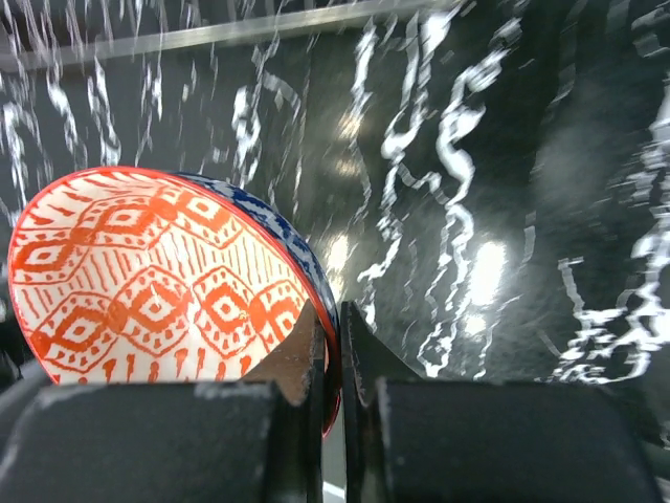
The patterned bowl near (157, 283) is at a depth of 6.7 in.
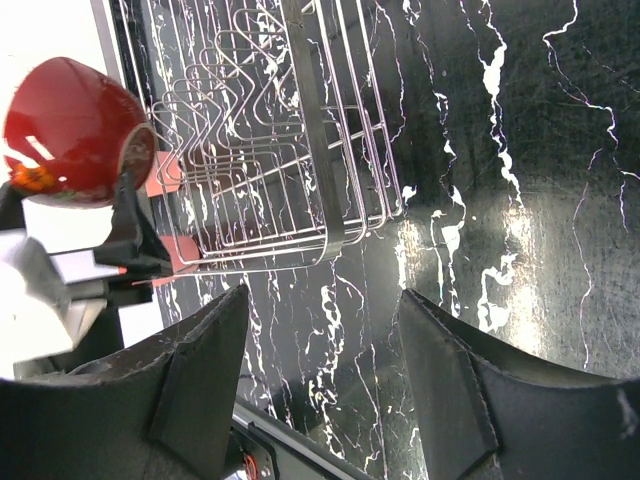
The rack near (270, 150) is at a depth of 16.5 in.
